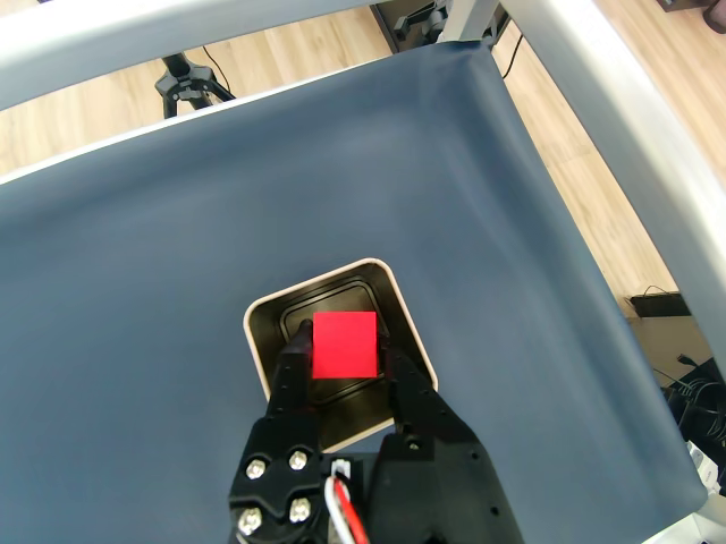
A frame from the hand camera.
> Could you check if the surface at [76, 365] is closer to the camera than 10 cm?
nope
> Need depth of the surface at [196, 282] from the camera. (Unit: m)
Its depth is about 0.197 m.
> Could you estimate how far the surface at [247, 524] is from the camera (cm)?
7.0 cm or so.
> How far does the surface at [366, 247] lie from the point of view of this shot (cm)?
Close to 21.3 cm.
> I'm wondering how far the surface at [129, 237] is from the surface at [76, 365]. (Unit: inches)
Close to 3.6 in.
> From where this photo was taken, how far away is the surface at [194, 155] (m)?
I'd estimate 0.209 m.
